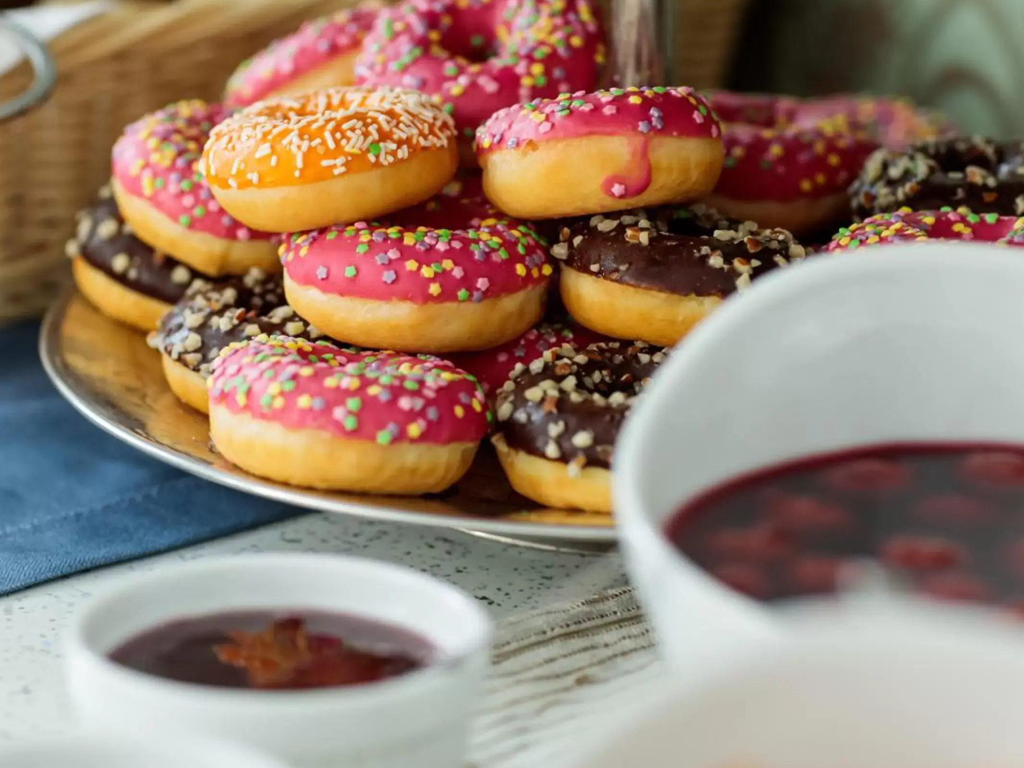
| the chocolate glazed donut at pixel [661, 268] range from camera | 645 mm |
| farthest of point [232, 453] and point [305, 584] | point [232, 453] |
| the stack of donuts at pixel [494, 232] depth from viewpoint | 666 mm |
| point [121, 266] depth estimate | 744 mm |
